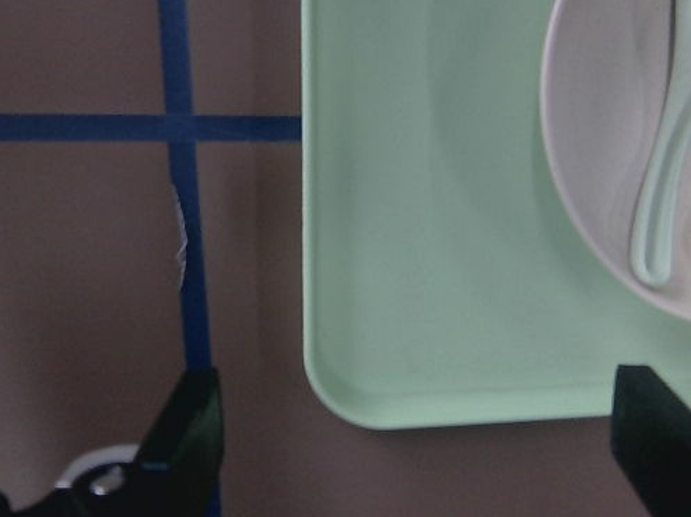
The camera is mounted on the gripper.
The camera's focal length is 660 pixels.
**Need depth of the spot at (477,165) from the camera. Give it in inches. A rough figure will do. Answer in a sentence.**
In this image, the depth of the spot at (477,165) is roughly 10 inches.

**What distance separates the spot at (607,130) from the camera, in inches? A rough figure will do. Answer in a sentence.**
Relative to the camera, the spot at (607,130) sits at a depth of 10 inches.

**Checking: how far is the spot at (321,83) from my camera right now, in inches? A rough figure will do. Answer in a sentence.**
The distance from the camera to the spot at (321,83) is 9 inches.

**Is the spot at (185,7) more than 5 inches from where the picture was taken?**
yes

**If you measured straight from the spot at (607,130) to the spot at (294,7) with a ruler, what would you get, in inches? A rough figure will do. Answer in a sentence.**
As the crow flies, the spot at (607,130) to the spot at (294,7) is 5 inches.

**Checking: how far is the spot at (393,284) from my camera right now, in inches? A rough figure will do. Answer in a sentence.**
The depth of the spot at (393,284) is 10 inches.

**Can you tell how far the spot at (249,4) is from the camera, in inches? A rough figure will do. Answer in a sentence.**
Relative to the camera, the spot at (249,4) sits at a depth of 9 inches.

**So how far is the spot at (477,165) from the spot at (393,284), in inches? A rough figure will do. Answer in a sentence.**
The real-world distance between the spot at (477,165) and the spot at (393,284) is approximately 2 inches.

